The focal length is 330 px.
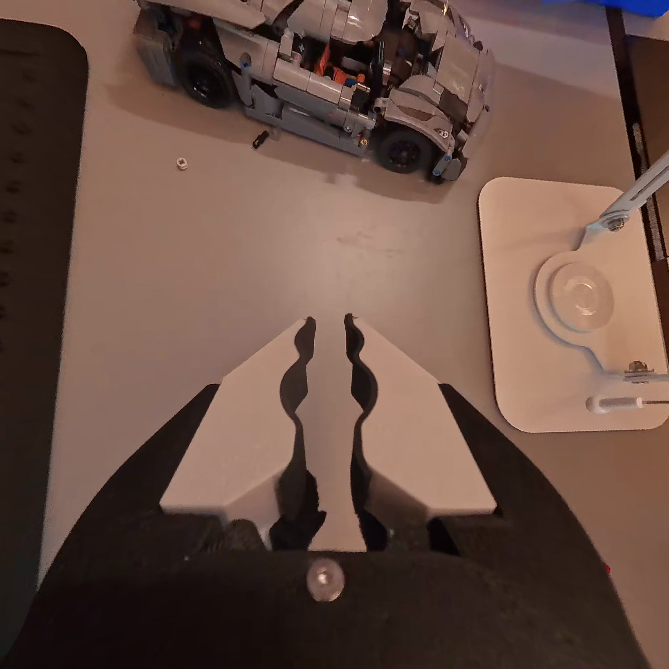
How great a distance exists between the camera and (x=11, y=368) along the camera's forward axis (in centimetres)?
20.0

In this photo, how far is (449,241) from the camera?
0.961 ft

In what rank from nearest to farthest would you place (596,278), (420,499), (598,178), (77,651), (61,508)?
(77,651)
(420,499)
(61,508)
(596,278)
(598,178)

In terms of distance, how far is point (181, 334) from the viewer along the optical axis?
0.784 feet

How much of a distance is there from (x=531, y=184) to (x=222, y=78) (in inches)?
10.83

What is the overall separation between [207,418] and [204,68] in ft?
0.916

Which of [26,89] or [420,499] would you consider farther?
[26,89]

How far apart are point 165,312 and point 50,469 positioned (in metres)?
0.125

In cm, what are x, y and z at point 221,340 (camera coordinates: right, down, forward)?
(-8.4, 0.6, 24.3)

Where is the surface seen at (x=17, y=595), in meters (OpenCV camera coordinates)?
(-0.185, 0.153, 0.180)

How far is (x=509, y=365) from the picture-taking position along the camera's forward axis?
0.900 feet

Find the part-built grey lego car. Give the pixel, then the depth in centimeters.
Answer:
(319,65), 25.9 centimeters

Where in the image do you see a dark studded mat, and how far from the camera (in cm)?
(0, 256), 21.1 cm

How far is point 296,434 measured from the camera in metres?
0.077

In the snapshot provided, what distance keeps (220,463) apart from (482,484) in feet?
0.181

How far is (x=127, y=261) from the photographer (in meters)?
0.243

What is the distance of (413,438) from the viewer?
77 mm

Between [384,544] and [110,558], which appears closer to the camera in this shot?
[110,558]

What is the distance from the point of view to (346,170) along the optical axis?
0.290m
